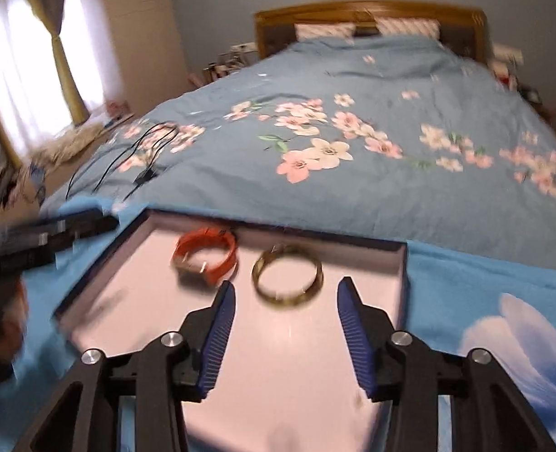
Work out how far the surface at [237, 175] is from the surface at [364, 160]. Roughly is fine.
roughly 238 mm
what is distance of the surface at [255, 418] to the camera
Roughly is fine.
It's roughly 156 mm from the lens.
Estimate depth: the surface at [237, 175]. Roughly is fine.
Roughly 505 mm from the viewpoint.
